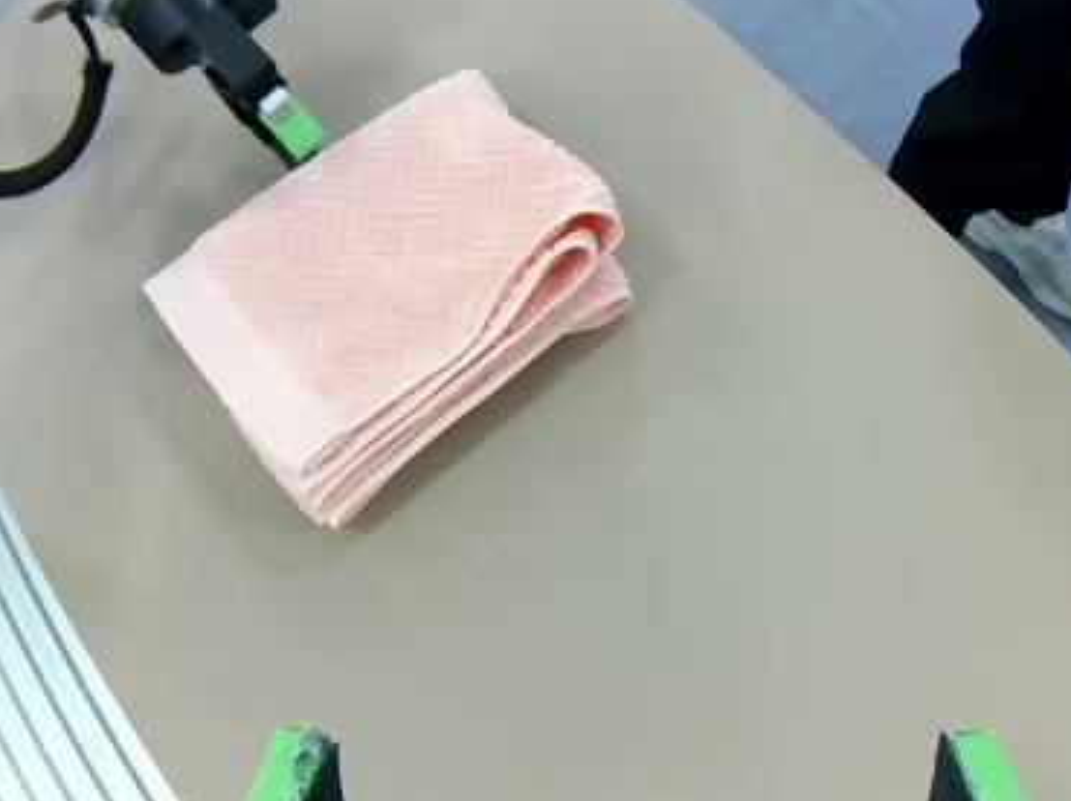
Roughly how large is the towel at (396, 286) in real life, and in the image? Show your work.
True size ≈ 24.6 cm
Edges: (232, 410), (573, 154)
Size in pixels = √((573 − 232)² + (410 − 154)²) = 426 px
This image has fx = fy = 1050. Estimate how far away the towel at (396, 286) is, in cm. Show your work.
Distance from the camera = focal length × true size / size in pixels = 1050 × 24.6 / 426 = 60.6 cm
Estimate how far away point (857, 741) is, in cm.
55.8
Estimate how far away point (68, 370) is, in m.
0.657
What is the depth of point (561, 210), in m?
0.579
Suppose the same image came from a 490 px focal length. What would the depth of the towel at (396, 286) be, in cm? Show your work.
Distance from the camera = focal length × true size / size in pixels = 490 × 24.6 / 426 = 28.3 cm
